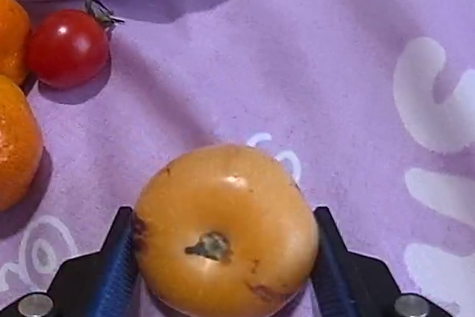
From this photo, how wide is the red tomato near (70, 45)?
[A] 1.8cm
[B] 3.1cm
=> [B]
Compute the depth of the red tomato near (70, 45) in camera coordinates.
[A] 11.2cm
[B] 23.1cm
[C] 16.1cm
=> [C]
